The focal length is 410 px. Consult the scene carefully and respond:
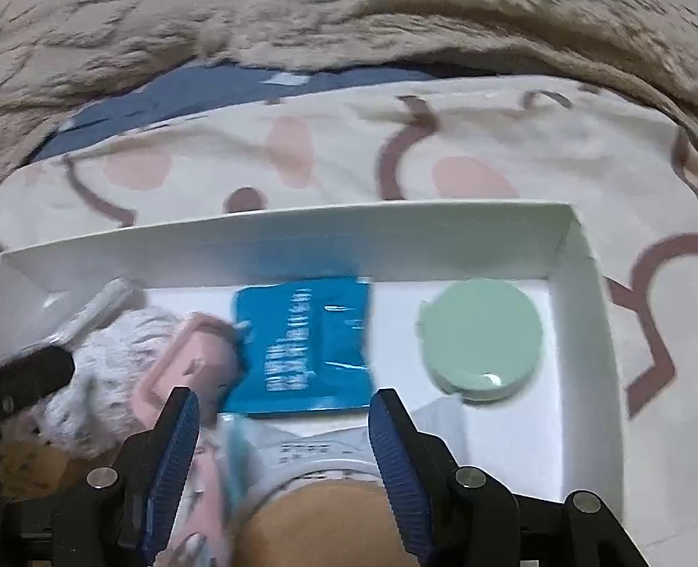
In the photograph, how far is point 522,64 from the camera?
0.205 m

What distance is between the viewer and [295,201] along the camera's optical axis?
21.6 centimetres

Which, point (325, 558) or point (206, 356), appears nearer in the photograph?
point (325, 558)

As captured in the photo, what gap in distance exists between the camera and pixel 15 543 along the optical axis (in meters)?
0.048

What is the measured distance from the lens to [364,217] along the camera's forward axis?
0.154 metres

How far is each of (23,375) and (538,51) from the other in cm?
28.9

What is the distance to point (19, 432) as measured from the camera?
0.144 metres

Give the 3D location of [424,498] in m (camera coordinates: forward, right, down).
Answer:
(0.074, 0.016, 0.042)

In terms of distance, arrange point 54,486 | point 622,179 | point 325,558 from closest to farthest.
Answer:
1. point 325,558
2. point 54,486
3. point 622,179

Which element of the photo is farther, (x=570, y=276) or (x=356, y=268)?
(x=356, y=268)

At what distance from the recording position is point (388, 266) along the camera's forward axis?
17.4cm

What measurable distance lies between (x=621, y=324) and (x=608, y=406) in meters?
0.062

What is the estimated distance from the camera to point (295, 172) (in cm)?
22.1

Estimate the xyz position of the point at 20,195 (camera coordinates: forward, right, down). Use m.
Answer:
(0.283, -0.293, -0.084)

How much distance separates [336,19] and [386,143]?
119 mm

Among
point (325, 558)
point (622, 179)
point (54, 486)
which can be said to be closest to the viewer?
point (325, 558)

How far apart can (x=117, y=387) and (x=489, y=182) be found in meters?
0.195

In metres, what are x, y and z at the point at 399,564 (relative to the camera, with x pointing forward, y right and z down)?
(0.098, 0.017, 0.079)

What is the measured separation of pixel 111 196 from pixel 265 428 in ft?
0.679

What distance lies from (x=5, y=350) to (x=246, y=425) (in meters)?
0.181

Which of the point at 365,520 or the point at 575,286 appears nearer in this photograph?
the point at 365,520

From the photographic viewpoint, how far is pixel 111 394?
142 mm

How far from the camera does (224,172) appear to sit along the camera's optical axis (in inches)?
9.27
